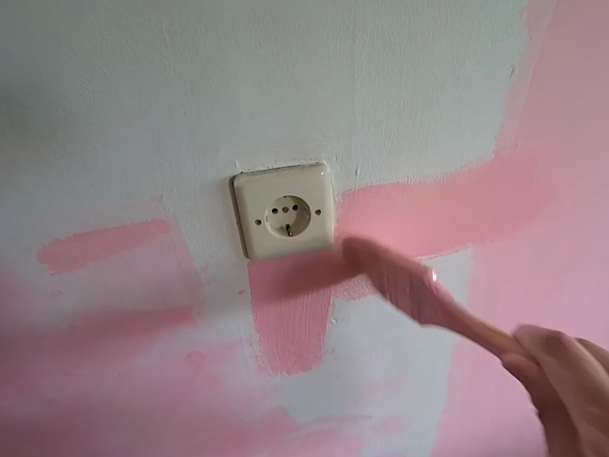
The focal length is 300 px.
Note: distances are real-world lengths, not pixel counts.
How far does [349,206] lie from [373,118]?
0.077 metres

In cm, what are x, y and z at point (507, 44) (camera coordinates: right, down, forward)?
(16.0, -14.6, 23.6)

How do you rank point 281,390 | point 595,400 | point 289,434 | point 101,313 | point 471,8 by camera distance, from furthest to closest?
point 289,434, point 281,390, point 101,313, point 471,8, point 595,400

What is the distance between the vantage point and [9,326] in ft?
0.871

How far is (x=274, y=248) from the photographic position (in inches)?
10.29

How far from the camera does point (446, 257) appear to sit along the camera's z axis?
0.315 meters

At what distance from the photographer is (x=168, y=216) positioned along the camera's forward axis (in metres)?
0.242

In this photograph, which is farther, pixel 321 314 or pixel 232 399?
pixel 232 399

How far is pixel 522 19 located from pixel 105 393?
51.9cm

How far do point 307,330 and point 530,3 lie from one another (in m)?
0.341

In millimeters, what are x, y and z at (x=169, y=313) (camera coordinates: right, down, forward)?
(-129, 81, 287)

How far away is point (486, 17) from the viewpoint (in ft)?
0.740

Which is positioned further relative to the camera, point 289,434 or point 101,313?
point 289,434

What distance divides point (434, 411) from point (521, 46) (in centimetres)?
45.6

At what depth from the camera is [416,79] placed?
9.23 inches

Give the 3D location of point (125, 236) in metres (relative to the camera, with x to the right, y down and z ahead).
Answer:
(-0.145, 0.007, 0.242)

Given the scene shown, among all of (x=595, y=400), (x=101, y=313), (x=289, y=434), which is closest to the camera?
(x=595, y=400)

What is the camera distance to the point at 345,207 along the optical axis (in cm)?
27.0

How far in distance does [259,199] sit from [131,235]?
0.108 metres

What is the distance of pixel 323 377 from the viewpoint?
36.0 centimetres

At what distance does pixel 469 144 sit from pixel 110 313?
359 millimetres

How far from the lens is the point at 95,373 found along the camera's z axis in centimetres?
30.9

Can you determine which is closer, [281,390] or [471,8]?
[471,8]
